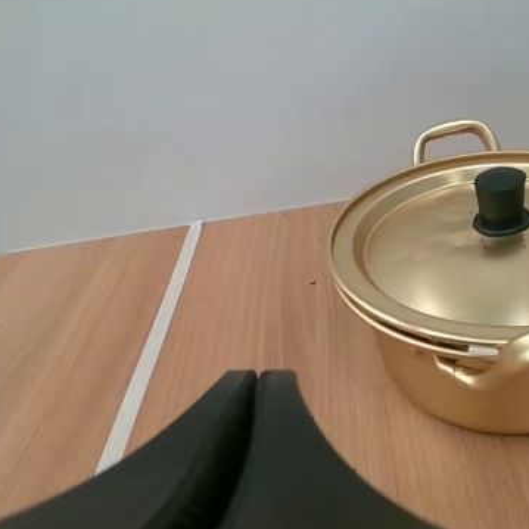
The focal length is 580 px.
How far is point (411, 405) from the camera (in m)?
0.29
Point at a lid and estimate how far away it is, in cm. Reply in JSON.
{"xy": [469, 249], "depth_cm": 26.3}
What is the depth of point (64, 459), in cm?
30.3
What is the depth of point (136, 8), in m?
0.42
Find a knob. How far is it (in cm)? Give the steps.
Position in the image: (501, 215)
Edge pixels: (503, 167), (503, 235)
Apparent span = 235 − 167 = 68 px
Real span ≈ 3.1 cm
Distance = focal length × real span ÷ apparent span = 580 × 3.1 ÷ 68 = 26.4 cm
